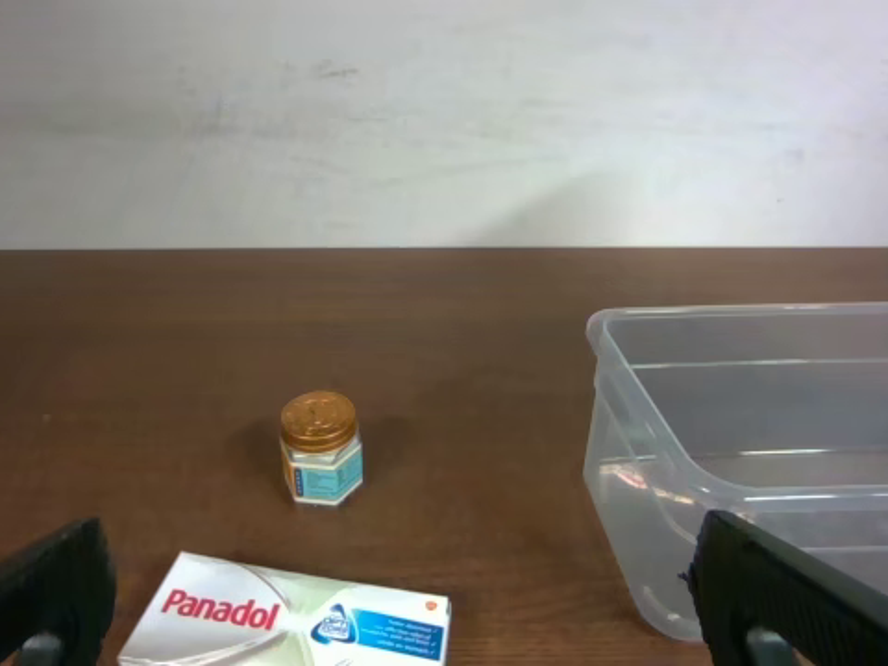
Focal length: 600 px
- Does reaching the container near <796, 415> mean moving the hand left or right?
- Right.
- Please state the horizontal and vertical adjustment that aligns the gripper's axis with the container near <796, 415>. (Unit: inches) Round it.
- 9 inches right / 5 inches down.
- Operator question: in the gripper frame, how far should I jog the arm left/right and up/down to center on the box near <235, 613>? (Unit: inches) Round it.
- 3 inches left / 5 inches down.
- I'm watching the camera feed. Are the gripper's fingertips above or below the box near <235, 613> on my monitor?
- Above.
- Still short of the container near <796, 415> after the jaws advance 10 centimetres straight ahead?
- Yes.
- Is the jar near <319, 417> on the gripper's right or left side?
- Left.
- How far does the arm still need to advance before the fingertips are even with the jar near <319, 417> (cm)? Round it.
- Approx. 19 centimetres.
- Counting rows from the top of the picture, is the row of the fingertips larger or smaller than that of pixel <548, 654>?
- Smaller.
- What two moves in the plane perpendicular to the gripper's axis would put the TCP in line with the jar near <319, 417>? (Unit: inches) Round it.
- 2 inches left / 4 inches down.
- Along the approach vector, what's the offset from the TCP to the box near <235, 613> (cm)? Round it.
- Approx. 9 centimetres.
